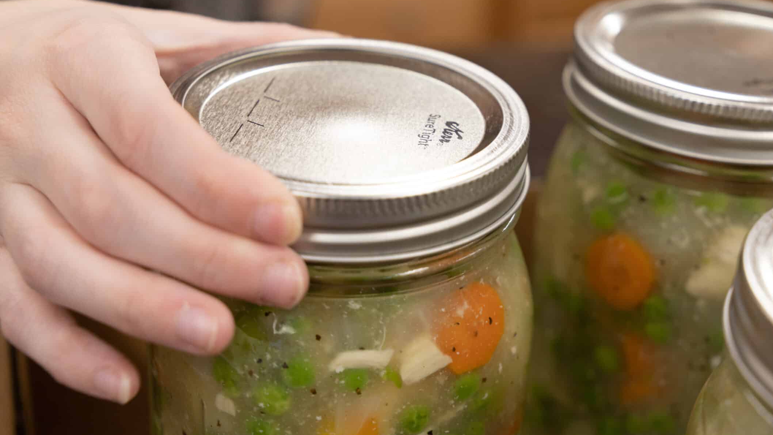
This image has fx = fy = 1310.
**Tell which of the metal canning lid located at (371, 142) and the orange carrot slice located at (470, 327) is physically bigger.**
the metal canning lid

